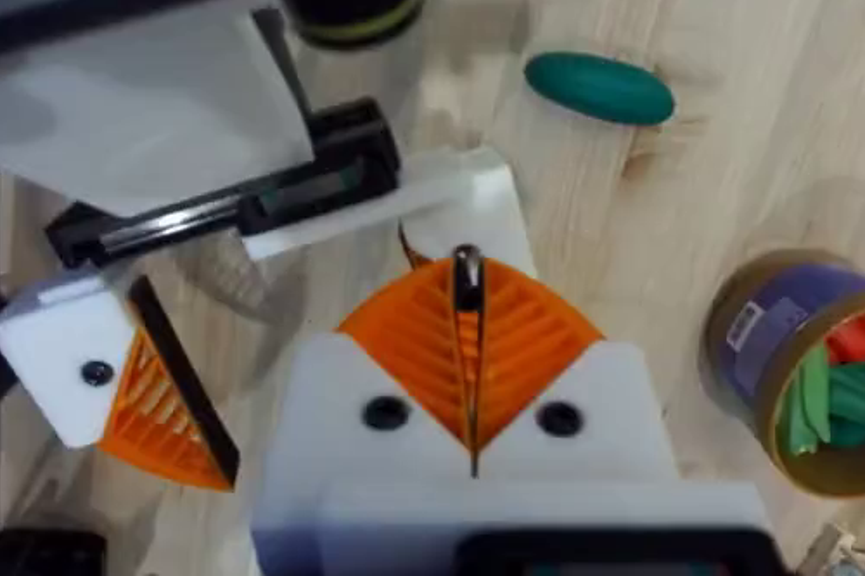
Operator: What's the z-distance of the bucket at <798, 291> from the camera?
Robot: 38.6cm.
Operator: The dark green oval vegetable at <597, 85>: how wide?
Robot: 3.2cm.
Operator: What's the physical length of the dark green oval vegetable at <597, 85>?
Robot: 8.9cm.
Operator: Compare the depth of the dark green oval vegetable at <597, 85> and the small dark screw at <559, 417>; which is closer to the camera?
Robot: The small dark screw.
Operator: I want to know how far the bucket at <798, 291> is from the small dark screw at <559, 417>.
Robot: 32.2cm.
